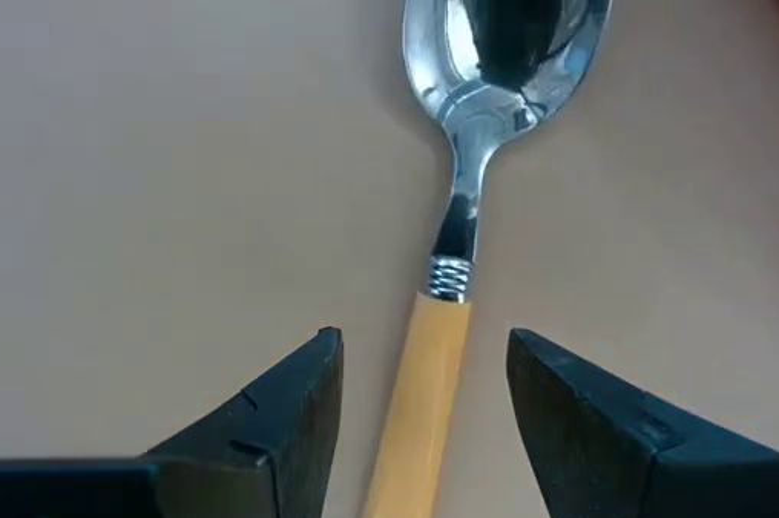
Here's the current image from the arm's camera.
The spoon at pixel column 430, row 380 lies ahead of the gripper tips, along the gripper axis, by 0.010 metres.
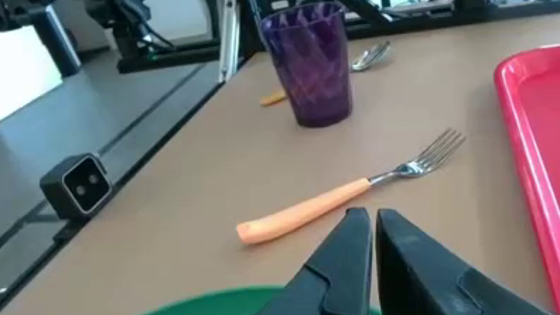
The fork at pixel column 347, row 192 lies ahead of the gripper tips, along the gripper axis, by 0.241 metres.
